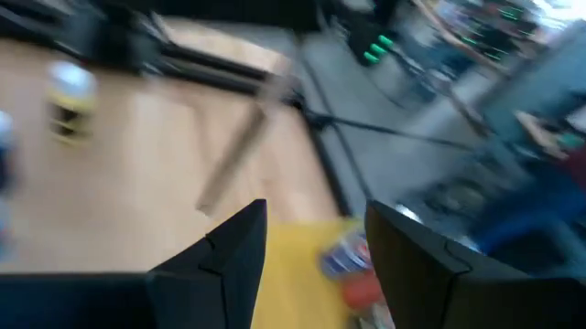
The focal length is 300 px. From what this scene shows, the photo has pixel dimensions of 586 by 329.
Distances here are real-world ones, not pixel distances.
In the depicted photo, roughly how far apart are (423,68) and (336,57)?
1.034 m

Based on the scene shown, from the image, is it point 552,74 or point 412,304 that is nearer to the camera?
point 412,304

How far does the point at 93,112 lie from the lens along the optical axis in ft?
1.301

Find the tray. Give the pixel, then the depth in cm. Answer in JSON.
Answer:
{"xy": [293, 266], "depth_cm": 42.7}

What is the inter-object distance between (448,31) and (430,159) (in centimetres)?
137.7

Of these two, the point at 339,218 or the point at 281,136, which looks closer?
the point at 339,218

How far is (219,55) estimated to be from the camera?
2.036 feet

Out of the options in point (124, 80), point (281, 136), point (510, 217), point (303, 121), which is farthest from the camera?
point (510, 217)

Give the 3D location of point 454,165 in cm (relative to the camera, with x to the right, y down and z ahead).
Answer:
(175.3, 4.0, 318.2)

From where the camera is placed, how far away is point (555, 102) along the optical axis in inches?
111.99

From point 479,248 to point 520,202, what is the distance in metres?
0.489

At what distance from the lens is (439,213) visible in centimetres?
178.0

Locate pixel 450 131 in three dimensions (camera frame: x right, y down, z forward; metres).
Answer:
(1.844, -0.361, 3.445)

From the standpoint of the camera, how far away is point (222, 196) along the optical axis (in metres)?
0.427

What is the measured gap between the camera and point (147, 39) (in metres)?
0.475

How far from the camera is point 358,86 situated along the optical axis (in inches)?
119.84

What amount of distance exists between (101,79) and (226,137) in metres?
0.200

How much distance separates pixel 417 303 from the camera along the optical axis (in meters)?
0.071
